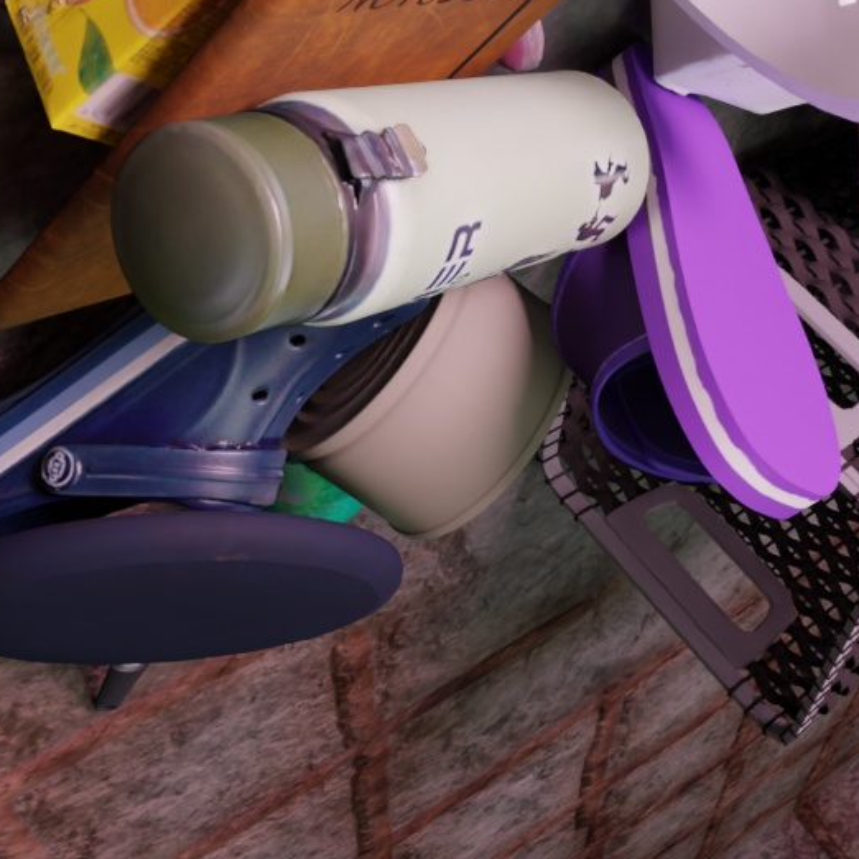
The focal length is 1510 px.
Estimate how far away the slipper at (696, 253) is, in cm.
67.0
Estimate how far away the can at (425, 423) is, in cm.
69.0
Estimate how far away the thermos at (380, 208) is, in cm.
52.9
